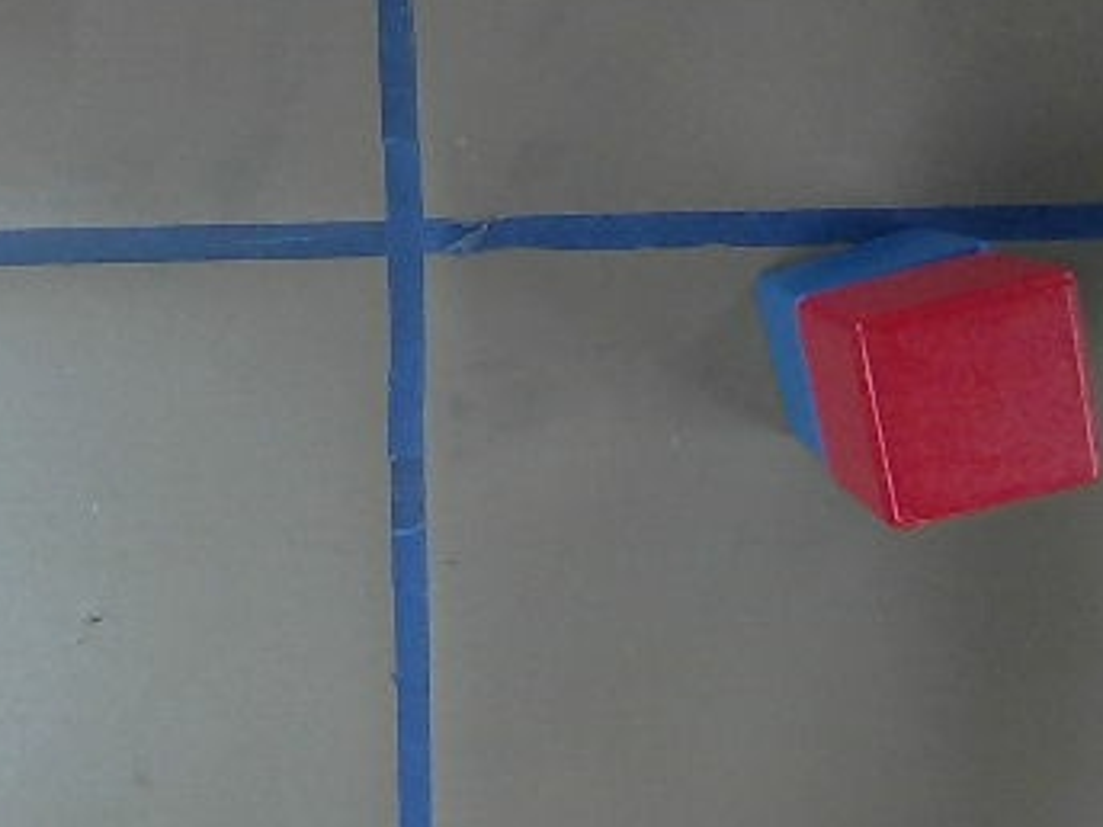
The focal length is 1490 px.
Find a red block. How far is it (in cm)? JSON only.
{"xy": [947, 367], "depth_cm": 32.8}
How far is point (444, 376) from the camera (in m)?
0.42
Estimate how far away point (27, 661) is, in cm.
44.4
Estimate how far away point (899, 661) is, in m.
0.45
